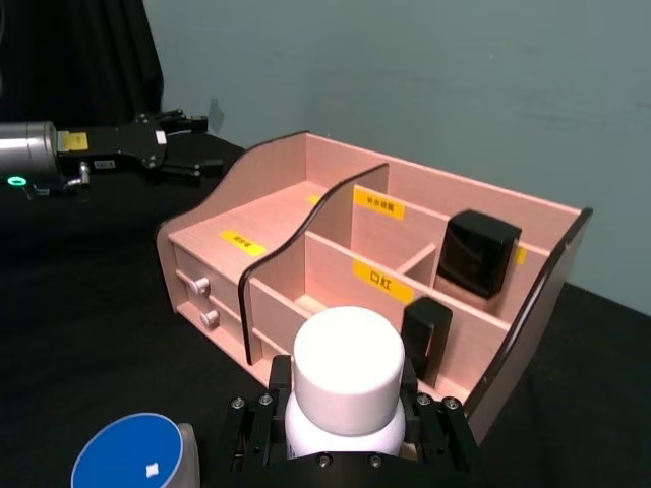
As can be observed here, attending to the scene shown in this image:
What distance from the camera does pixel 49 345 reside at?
1.138 feet

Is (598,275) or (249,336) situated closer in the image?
(249,336)

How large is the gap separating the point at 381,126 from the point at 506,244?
36.9cm

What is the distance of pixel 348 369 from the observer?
0.12 m

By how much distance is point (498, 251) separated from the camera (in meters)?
0.22

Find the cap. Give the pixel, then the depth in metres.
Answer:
(348, 366), 0.120 metres

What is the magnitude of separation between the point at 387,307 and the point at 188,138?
720mm

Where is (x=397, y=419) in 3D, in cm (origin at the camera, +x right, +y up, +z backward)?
(2.4, -5.8, -13.1)

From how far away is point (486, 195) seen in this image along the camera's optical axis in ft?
1.03

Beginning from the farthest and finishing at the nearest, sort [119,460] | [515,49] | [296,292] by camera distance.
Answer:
[515,49] → [296,292] → [119,460]

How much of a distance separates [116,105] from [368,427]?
3.357 ft

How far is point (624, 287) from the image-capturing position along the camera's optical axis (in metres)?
0.40

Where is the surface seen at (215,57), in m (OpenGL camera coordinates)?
(-0.211, 0.366, -0.779)

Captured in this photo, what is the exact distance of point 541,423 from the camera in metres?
0.28

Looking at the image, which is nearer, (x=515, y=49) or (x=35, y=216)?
(x=515, y=49)

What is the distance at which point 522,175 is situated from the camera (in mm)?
437

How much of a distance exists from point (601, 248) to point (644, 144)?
0.11 meters

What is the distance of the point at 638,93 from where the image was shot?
1.121 ft
